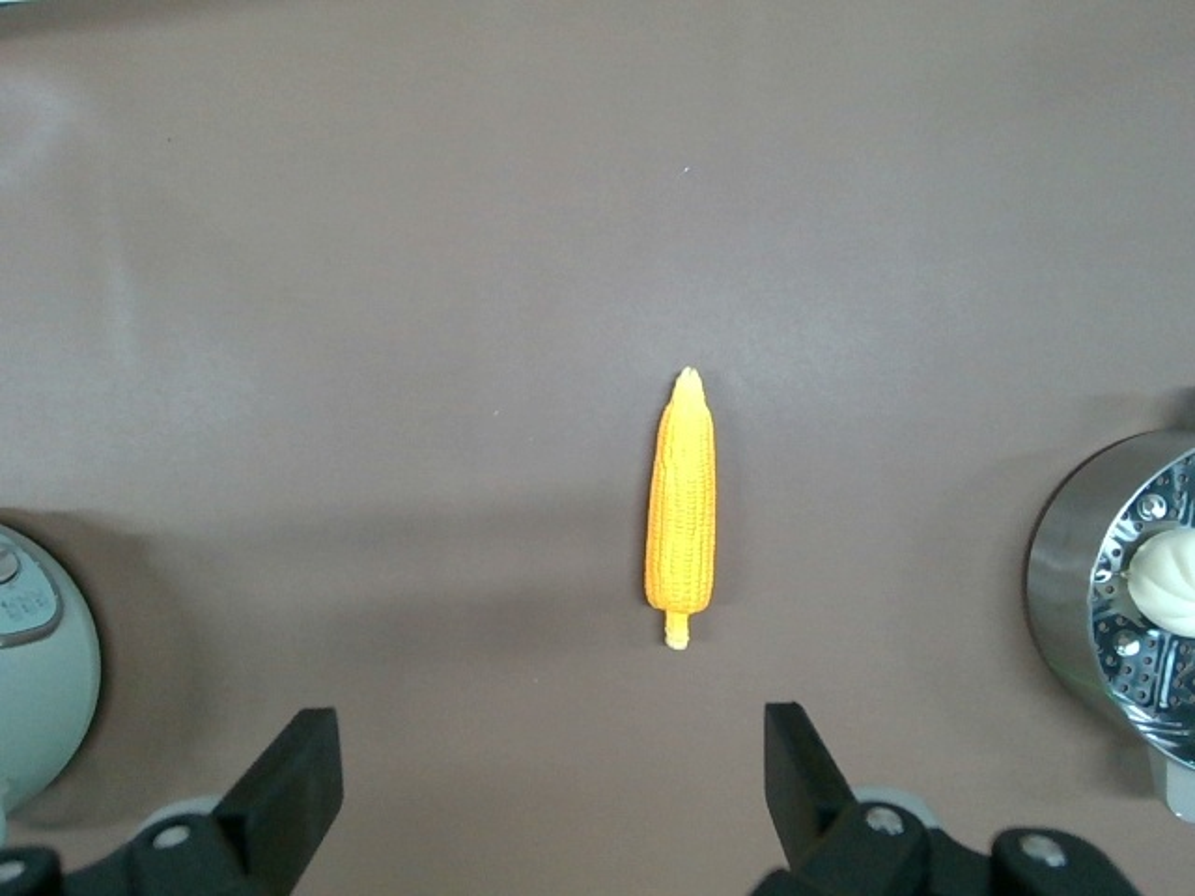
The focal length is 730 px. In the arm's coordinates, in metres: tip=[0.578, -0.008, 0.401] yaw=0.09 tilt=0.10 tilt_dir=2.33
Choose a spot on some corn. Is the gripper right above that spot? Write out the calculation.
Corn: pixel (678, 570)
Going straight down, the gripper lands at: (616, 509)
Offset right in the picture ~ 0.046 m
Offset up in the picture ~ -0.040 m
Picture right, in the arm's axes = (cos(yaw), sin(yaw)) = (cos(0.09), sin(0.09)) = (0.996, 0.090)
Picture up, in the arm's axes = (-sin(yaw), cos(yaw)) = (-0.090, 0.996)
Move = offset right * picture right + offset up * picture up = 0.046 * (0.996, 0.090) + (-0.040) * (-0.090, 0.996) = (0.049, -0.036) m
Target = tip + move = (0.578, -0.008) + (0.049, -0.036) = (0.627, -0.044) m
Distance to move = sqrt(0.049**2 + (-0.036)**2) = 0.061 m
Lined up (within 0.02 m)? 0.061 >= 0.02, so no
